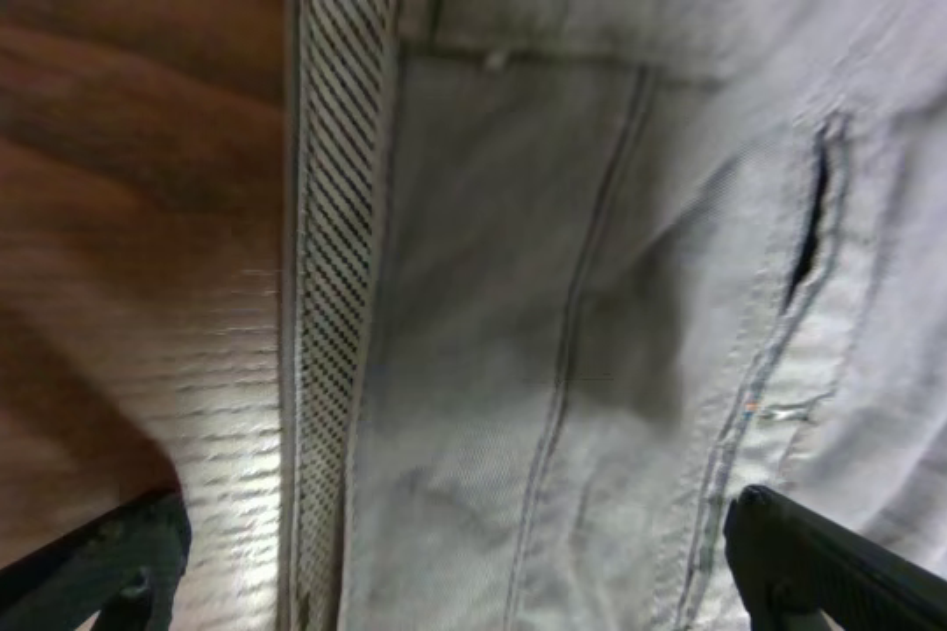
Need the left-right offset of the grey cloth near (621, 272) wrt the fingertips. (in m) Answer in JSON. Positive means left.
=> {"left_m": -0.033}
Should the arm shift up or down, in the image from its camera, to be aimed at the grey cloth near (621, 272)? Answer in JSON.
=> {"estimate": "up"}
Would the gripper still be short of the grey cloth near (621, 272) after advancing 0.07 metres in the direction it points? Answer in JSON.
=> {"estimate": false}
